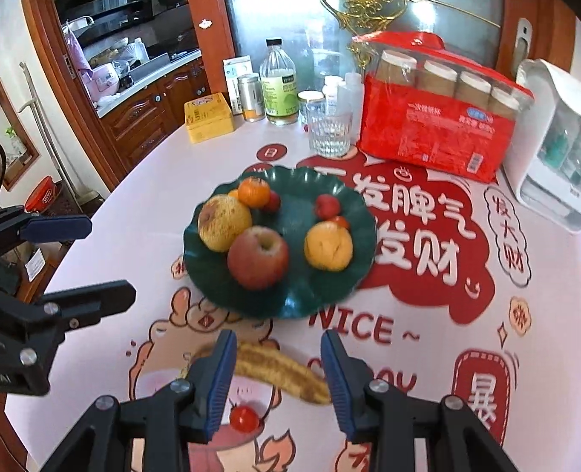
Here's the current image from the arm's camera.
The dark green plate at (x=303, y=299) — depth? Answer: Roughly 26.7 cm.
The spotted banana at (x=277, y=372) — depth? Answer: Roughly 20.6 cm.
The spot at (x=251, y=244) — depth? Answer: Roughly 25.9 cm.
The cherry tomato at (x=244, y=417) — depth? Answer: Roughly 18.7 cm.
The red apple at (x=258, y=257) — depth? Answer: Roughly 25.3 cm.
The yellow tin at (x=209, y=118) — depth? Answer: Roughly 50.0 cm.
